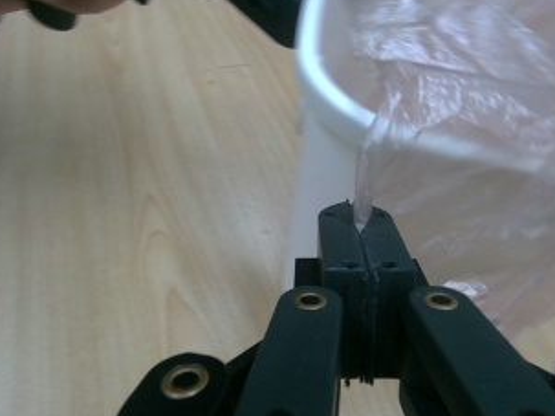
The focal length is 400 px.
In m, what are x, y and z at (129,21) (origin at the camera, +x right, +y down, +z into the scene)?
(-0.142, -0.180, 0.399)

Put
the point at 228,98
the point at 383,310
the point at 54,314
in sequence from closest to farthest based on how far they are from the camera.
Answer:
the point at 383,310 → the point at 54,314 → the point at 228,98

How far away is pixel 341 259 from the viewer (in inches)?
3.22

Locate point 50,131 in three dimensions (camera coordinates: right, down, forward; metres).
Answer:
(-0.161, -0.055, 0.301)

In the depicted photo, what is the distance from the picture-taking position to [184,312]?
22.6 centimetres

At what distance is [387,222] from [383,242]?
1.1 centimetres

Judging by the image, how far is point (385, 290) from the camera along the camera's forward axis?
76 millimetres

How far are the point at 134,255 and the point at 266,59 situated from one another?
0.23m

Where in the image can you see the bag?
[513, 184]

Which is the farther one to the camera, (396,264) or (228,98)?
(228,98)

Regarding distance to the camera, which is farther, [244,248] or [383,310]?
[244,248]

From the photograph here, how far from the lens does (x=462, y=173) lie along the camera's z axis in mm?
99

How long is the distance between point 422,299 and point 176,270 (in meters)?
0.19

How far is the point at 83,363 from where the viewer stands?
20.6 centimetres

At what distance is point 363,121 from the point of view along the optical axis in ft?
0.31

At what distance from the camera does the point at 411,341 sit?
0.07 metres

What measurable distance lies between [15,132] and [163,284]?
0.17 metres

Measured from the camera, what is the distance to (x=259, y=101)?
1.132 feet
